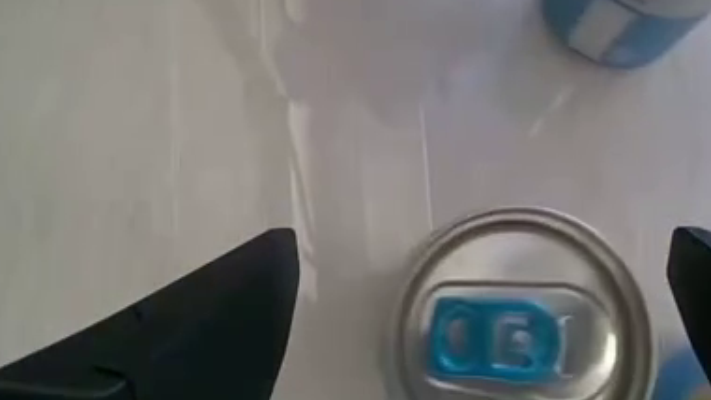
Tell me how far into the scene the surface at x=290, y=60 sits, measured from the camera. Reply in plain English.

Approximately 26.9 cm.

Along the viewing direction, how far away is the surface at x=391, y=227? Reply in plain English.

About 25.4 cm from the camera.

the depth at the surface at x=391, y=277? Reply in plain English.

Around 25.1 cm.

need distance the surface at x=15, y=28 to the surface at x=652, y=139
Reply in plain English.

About 28.4 cm apart.

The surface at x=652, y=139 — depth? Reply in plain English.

It's roughly 25.5 cm from the lens.

